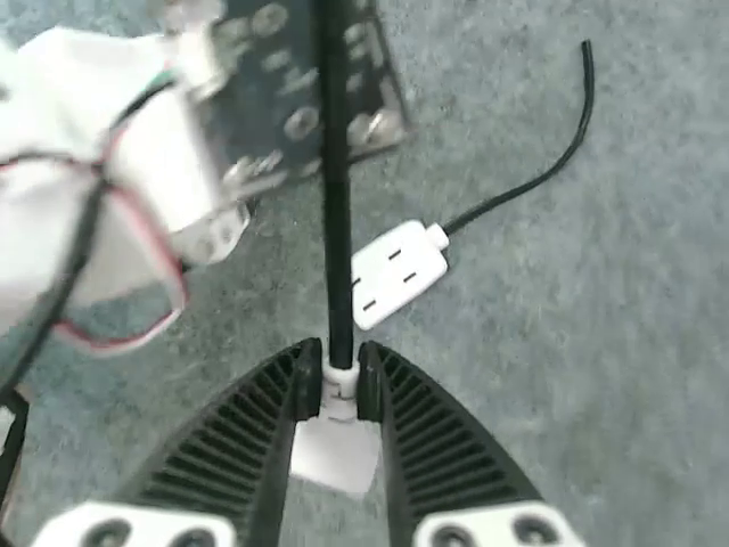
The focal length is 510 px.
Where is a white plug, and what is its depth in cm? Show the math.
Location: (395, 268)
Opposite edges: (375, 241), (414, 298)
Span in the image = √((414 - 375)² + (298 - 241)²) = 69 px
True span ≈ 3.2 cm
Distance from the camera = focal length × true span / span in the image = 510 × 3.2 / 69 = 23.7 cm
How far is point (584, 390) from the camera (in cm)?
26.1
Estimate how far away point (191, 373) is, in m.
0.247
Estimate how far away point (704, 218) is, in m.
0.266
